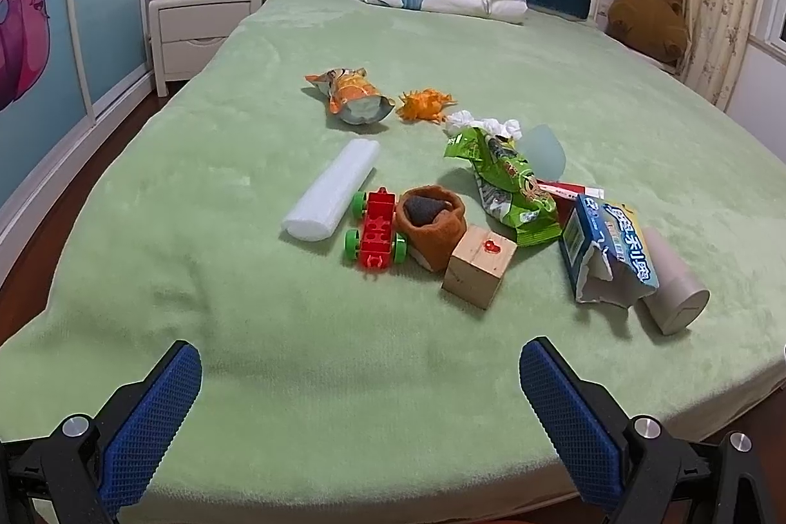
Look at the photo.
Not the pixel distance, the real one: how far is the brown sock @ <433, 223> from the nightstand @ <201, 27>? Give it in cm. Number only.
174.6
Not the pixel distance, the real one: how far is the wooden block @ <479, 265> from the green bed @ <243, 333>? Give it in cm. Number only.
14.8
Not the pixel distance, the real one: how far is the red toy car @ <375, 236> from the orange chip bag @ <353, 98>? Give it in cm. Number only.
19.9
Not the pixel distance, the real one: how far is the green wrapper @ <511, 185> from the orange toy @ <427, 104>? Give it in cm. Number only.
19.8
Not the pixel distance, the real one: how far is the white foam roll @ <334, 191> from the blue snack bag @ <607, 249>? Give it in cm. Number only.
19.6
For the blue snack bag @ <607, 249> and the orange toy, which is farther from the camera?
orange toy
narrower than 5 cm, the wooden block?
Yes.
